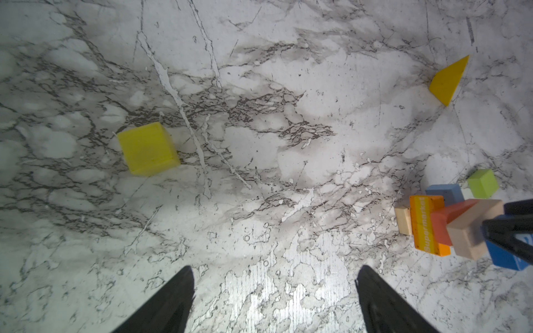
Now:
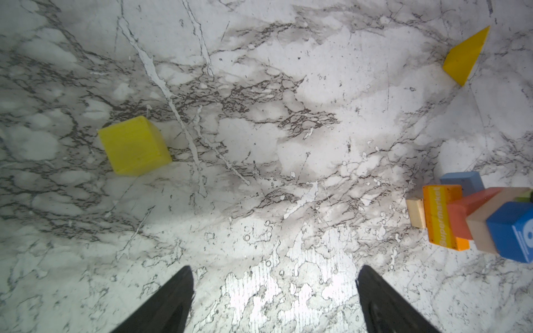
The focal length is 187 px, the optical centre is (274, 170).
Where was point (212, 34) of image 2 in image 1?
[222, 50]
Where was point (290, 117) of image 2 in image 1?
[290, 128]
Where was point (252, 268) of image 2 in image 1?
[251, 267]
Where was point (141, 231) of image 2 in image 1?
[148, 228]
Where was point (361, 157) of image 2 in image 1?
[354, 167]
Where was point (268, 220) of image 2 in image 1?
[267, 222]
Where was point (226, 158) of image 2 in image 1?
[231, 163]
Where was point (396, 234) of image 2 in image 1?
[385, 240]
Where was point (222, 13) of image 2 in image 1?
[232, 32]
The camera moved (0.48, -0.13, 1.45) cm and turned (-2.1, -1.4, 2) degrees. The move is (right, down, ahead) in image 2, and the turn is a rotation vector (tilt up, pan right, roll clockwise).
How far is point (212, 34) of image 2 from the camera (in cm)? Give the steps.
Match in image 1: (222, 50)
Lens distortion: small, but non-square pixels can throw off triangulation
Depth: about 17.4 cm
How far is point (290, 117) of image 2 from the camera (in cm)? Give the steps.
Match in image 1: (290, 128)
Lens distortion: small
With the camera's turn undone = (290, 128) rotated by (2.1, 1.4, -2) degrees = (293, 120)
Shift in x = 293 - 290 = 3 px, too small to triangulate
Depth: about 18.8 cm
